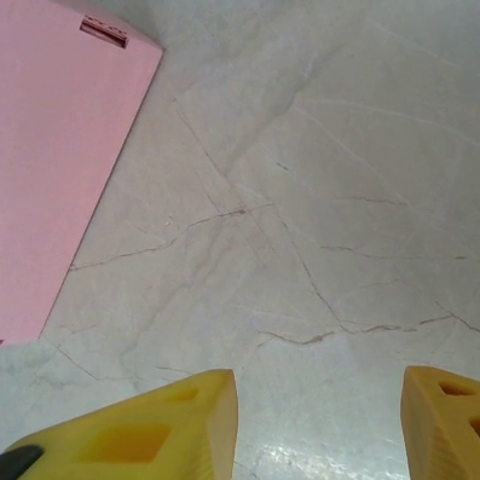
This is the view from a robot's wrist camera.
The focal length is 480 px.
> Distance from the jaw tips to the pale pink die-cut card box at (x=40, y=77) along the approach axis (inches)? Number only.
3.8
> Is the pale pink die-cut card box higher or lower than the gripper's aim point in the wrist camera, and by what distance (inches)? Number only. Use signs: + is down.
-1.7
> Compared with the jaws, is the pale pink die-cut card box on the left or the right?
left
